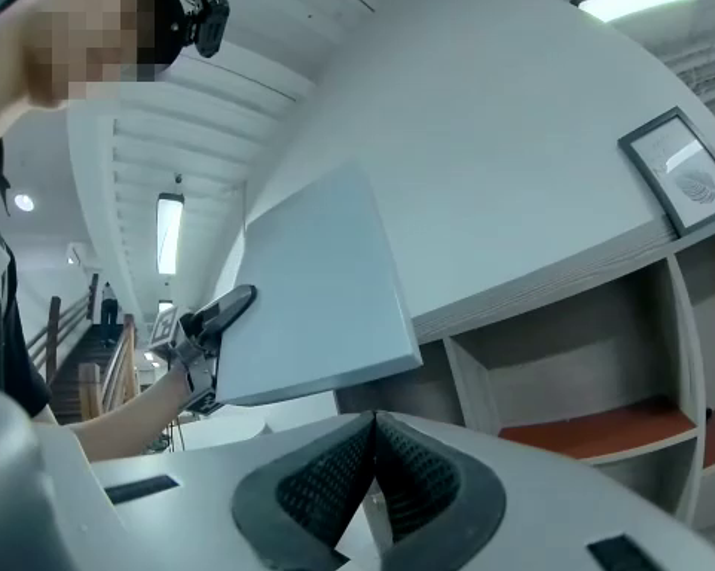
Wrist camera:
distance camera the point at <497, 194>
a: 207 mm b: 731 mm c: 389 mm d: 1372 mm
c
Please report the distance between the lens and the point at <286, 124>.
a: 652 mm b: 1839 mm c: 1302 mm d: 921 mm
c
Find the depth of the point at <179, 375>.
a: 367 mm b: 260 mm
b
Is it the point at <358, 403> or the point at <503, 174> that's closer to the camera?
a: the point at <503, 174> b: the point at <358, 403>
a
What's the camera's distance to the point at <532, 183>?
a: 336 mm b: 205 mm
a
